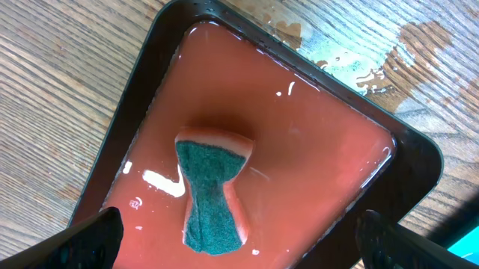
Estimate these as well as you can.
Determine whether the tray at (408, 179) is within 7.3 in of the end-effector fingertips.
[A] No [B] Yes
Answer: B
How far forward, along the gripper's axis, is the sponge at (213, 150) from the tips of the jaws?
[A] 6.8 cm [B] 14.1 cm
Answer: A
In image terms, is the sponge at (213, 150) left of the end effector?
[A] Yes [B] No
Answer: A
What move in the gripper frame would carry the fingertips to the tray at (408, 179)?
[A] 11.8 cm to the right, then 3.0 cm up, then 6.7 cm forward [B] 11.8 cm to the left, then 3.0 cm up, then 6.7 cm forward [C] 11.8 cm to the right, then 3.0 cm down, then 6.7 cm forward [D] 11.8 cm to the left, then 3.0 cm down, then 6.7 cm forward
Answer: C
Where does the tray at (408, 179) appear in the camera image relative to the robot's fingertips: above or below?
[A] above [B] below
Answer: A
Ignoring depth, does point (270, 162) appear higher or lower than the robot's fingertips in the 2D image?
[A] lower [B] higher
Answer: B
